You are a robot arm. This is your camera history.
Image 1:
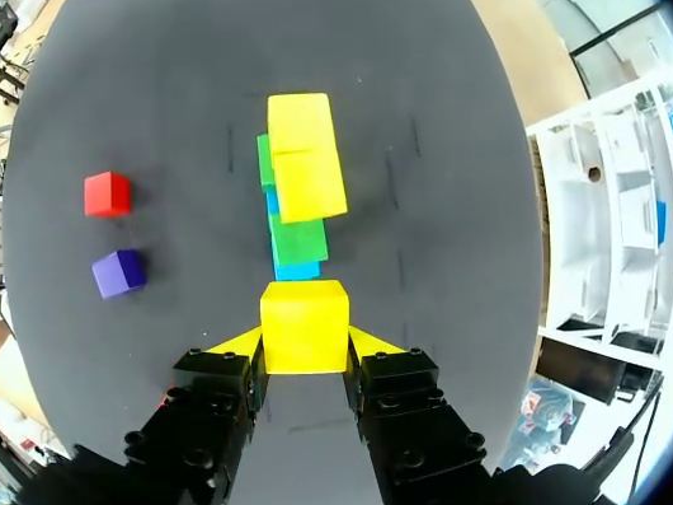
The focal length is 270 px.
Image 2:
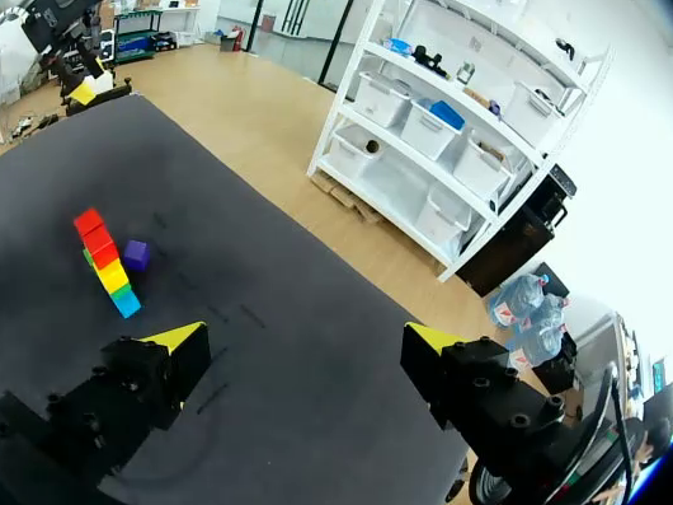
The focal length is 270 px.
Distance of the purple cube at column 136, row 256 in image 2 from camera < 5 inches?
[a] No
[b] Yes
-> a
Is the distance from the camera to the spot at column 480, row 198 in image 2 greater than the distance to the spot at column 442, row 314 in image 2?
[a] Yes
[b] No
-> b
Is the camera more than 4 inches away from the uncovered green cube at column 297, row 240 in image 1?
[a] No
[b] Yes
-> b
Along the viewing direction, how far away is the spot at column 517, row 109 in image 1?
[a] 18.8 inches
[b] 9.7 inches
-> b
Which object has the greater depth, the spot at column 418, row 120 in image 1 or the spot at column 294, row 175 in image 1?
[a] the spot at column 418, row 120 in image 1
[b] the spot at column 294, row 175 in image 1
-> a
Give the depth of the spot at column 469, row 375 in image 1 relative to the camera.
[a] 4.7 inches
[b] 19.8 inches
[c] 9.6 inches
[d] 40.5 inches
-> c
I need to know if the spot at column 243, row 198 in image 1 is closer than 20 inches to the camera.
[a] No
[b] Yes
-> b
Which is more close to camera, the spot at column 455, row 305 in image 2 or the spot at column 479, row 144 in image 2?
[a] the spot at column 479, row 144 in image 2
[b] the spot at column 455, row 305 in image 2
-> a
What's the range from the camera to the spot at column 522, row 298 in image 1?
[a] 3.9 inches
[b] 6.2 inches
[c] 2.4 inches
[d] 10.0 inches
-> d
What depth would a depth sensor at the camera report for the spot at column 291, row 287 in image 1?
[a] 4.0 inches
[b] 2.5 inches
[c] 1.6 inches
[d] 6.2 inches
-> a
